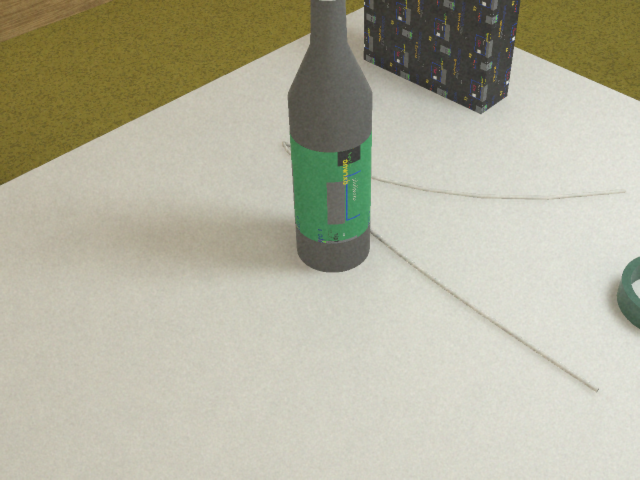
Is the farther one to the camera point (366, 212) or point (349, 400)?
point (366, 212)

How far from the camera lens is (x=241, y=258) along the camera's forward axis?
0.89 metres

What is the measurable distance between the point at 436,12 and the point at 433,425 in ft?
1.73

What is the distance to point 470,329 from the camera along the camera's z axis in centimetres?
81.3

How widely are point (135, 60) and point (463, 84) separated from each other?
2.16 meters

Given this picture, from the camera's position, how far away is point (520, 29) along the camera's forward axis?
3.11m

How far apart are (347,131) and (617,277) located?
316 mm

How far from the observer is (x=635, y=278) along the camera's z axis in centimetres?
84.9

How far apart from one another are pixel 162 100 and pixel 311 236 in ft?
6.86

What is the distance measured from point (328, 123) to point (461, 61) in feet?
1.18

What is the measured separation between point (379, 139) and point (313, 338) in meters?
0.32

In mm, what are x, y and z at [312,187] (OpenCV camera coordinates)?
(-7, -49, 805)

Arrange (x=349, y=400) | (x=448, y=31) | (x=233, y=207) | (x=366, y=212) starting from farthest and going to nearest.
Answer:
(x=448, y=31)
(x=233, y=207)
(x=366, y=212)
(x=349, y=400)

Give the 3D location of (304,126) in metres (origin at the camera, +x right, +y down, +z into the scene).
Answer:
(-0.014, -0.100, 0.763)

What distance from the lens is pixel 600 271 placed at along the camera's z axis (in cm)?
86.5

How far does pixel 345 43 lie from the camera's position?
73.3 centimetres

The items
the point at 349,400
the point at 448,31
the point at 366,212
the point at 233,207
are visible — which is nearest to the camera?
the point at 349,400

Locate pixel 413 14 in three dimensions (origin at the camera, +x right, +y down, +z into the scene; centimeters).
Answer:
(11.5, -27.7, 106.7)

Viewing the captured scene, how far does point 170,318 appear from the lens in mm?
833

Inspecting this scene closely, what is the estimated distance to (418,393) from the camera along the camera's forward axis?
75.9 cm

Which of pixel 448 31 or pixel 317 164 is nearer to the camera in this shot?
pixel 317 164

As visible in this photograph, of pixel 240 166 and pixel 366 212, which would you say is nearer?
pixel 366 212

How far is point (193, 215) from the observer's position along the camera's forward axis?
3.099 ft
